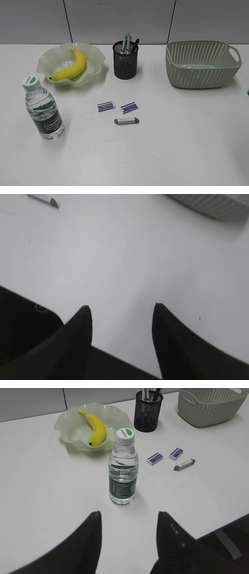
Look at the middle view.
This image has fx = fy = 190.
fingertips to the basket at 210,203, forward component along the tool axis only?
~22.2 centimeters
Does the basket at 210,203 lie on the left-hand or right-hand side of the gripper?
right
